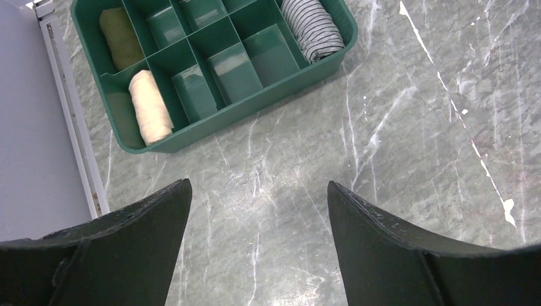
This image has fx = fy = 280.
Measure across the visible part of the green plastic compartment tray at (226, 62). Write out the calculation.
Physical size ≈ 29.7 cm
Opposite edges: (94, 77), (327, 77)
Apparent size = 327 − 94 = 233 px
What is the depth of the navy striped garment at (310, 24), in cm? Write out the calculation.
Physical size ≈ 4.9 cm
Opposite edges: (293, 34), (330, 15)
Apparent size = √((330 − 293)² + (34 − 15)²) = 42 px
Distance = focal length × physical size ÷ apparent size = 280 × 4.9 ÷ 42 = 32.7 cm
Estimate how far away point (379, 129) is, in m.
0.368
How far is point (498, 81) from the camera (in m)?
0.354
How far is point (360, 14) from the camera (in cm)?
38.9
